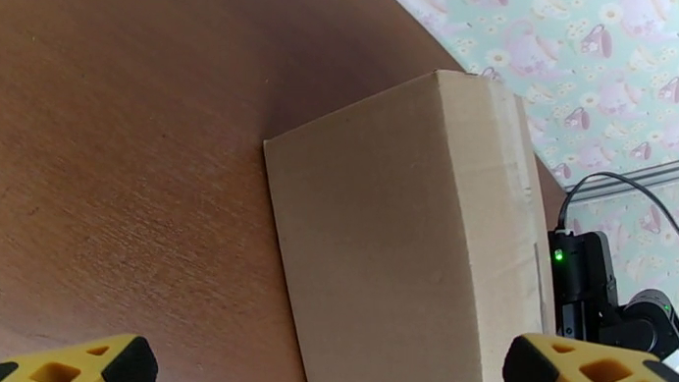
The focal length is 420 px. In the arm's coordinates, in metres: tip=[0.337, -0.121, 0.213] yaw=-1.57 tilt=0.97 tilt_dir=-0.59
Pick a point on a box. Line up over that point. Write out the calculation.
Box: at (407, 203)
Spot straight below the gripper: (138, 292)
Error right in the image ≈ 0.111 m
Error up in the image ≈ 0.058 m
Image right, in the arm's axes = (cos(yaw), sin(yaw)) = (cos(-1.57), sin(-1.57)) = (0.001, -1.000)
Image up, in the arm's axes = (-sin(yaw), cos(yaw)) = (1.000, 0.001)
Move = error right * image right + error up * image up = 0.111 * (0.001, -1.000) + 0.058 * (1.000, 0.001) = (0.058, -0.111) m
New position = tip + move = (0.337, -0.121) + (0.058, -0.111) = (0.395, -0.232) m
Distance to move = sqrt(0.058^2 + (-0.111)^2) = 0.125 m
Already lined up (within 0.02 m)? 0.125 >= 0.02, so no
